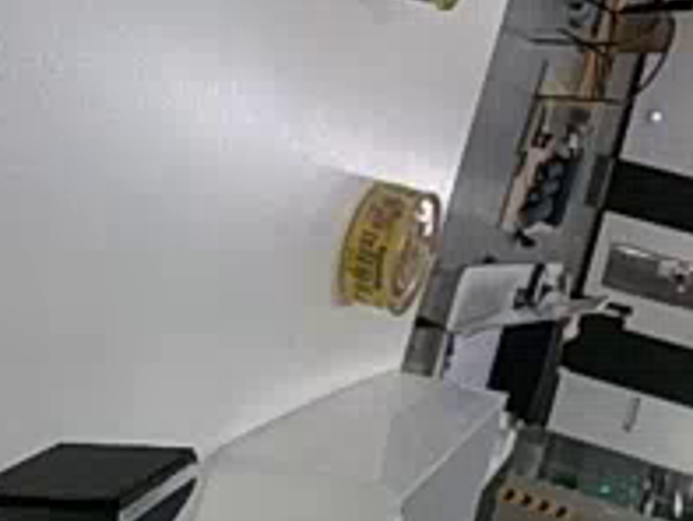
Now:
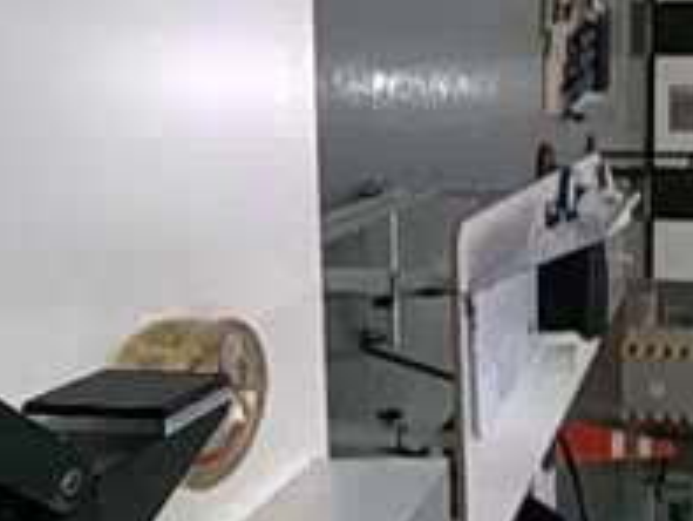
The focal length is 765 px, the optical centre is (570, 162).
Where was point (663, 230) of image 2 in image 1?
[568, 381]
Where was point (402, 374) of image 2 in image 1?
hidden
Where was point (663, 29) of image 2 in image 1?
[618, 186]
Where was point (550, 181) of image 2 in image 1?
[525, 270]
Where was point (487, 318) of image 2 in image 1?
[458, 363]
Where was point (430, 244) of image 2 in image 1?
hidden
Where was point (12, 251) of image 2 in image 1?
[371, 72]
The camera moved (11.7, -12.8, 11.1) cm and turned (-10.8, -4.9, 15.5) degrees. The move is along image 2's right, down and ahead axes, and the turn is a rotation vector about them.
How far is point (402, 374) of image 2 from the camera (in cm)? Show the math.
Same point in image 1: hidden, so can't triangulate
Depth by eye ≈ 247.0 cm
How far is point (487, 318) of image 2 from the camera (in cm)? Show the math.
Same point in image 1: (458, 363)
Lens distortion: small
Corrected for the turn = (458, 363) rotated by (10.8, 4.9, -15.5) degrees = (563, 228)
Disparity in y = 228 − 318 = -90 px
Pixels from centre = 228 − 162 = 66 px
Depth = (focal length × move down − pixels from centre × move ahead) ÷ disparity = (765 × (-12.8) − 66 × 11.1) ÷ (-90) = (-9792 − 732.6) ÷ (-90) = -10524.6 ÷ (-90) = 116.9 cm
